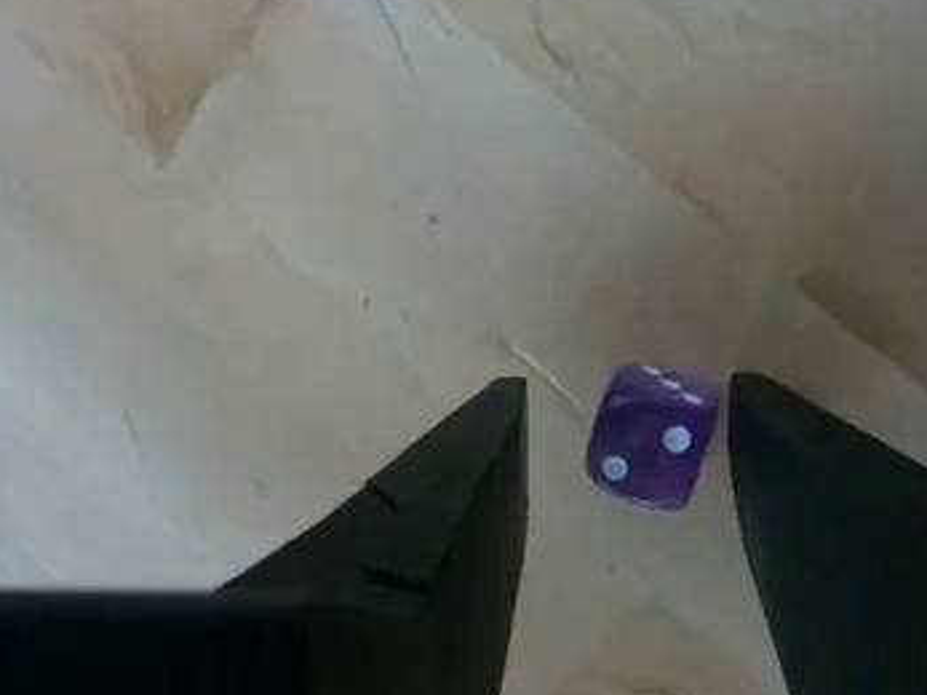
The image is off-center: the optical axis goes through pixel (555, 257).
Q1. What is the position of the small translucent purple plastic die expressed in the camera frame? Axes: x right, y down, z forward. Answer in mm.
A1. (10, 20, 97)

